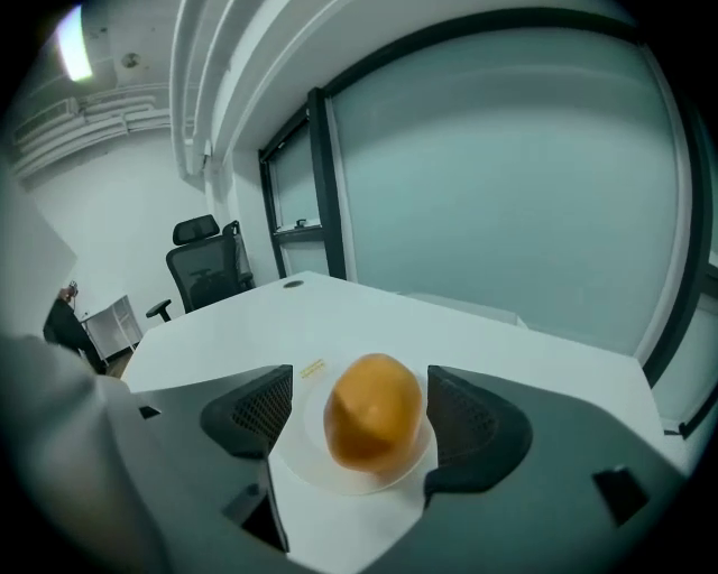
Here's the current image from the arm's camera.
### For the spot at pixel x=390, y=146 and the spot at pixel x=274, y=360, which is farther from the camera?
The spot at pixel x=390, y=146.

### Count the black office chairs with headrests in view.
There is one black office chair with a headrest.

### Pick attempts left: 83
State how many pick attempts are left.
83 pick attempts

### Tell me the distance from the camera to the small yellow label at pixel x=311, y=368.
About 22.5 cm.

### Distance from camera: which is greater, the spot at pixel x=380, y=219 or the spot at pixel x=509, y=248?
The spot at pixel x=380, y=219.

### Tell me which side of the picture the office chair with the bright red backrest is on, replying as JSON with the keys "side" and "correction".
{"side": "left", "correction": "The office chair's backrest is black, not bright red."}

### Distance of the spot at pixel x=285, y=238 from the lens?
About 152.6 cm.

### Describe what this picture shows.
A gripper's two jaws are on either side of a rounded orange object on a round plate on a white table, with a black office chair and large frosted windows in the background.

